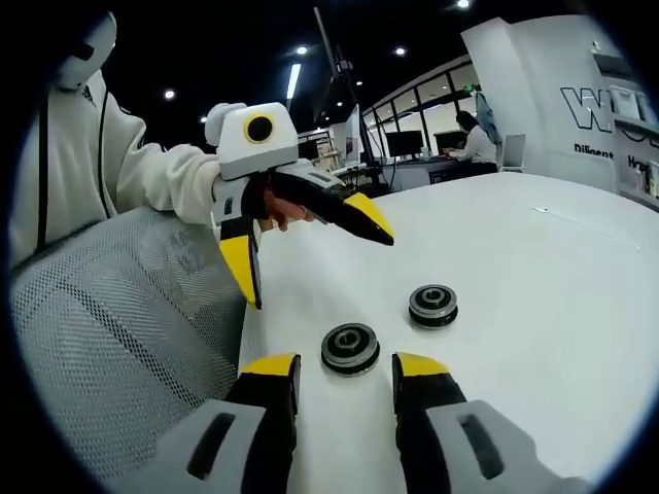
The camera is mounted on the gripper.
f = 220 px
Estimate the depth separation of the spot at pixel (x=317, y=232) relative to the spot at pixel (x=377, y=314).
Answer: ~30.1 cm.
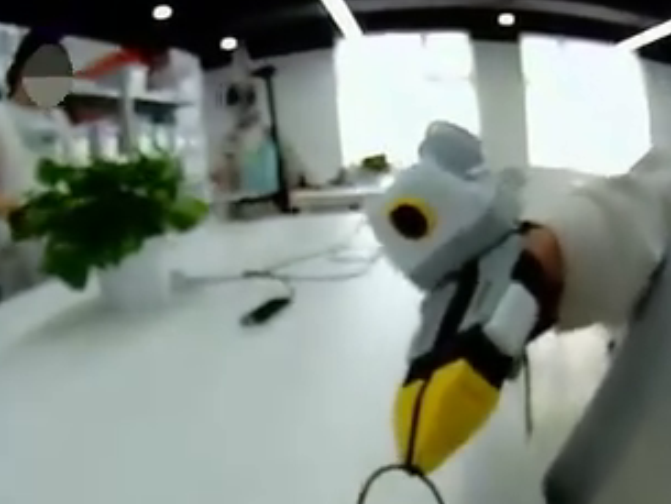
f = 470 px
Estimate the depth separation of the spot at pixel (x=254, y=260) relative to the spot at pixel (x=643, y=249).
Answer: ~85.1 cm.
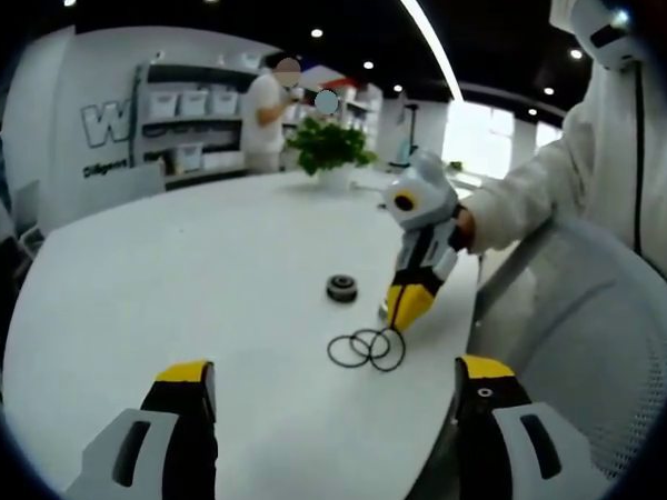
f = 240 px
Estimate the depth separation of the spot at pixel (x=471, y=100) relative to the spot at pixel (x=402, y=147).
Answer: ~176.4 cm.
